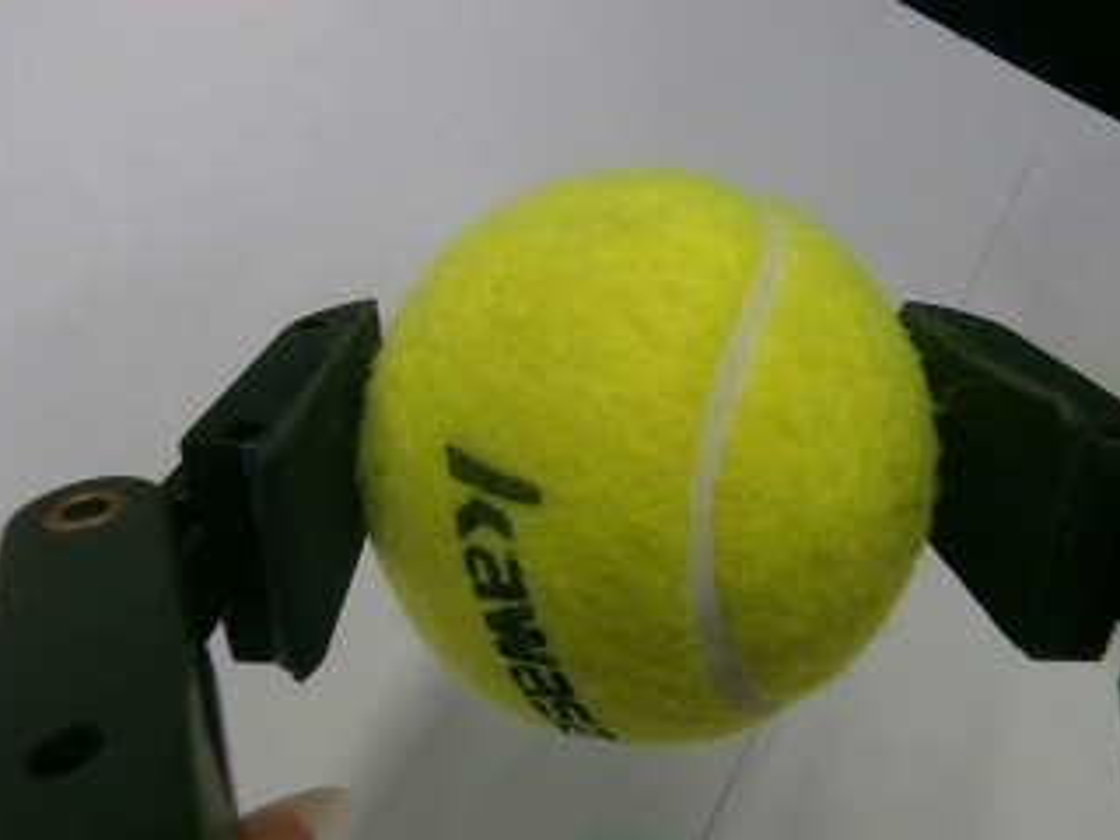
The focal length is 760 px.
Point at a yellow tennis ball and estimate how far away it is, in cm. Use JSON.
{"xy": [652, 446], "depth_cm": 6.9}
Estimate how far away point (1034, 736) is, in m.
0.179
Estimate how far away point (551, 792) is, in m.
0.150
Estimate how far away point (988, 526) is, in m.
0.086
